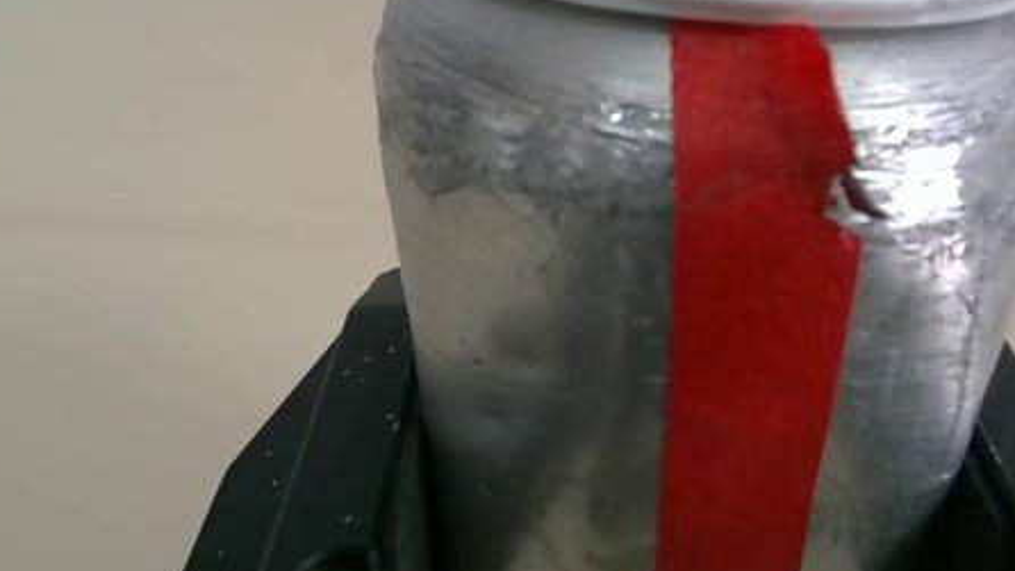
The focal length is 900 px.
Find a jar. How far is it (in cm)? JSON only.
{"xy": [733, 362], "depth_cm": 5.5}
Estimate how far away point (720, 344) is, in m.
0.06
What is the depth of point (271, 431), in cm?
6.4
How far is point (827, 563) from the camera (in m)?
0.06
